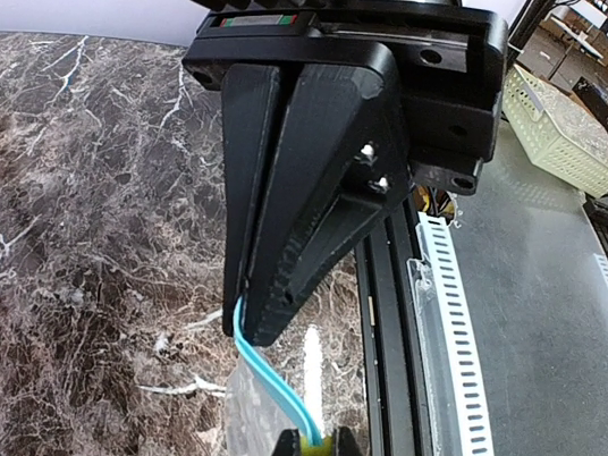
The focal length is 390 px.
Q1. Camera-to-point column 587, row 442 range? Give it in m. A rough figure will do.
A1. approx. 0.31 meters

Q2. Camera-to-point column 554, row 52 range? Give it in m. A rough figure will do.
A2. approx. 3.57 meters

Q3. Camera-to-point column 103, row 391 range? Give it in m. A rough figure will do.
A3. approx. 0.24 meters

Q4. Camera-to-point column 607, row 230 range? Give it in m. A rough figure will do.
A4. approx. 0.60 meters

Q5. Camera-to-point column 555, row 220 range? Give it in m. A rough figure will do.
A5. approx. 0.55 meters

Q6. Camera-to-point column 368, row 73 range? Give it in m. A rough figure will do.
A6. approx. 0.09 meters

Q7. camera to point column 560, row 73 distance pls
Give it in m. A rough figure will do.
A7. approx. 3.32 meters

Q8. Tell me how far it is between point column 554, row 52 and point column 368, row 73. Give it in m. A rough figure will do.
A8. approx. 4.95 meters

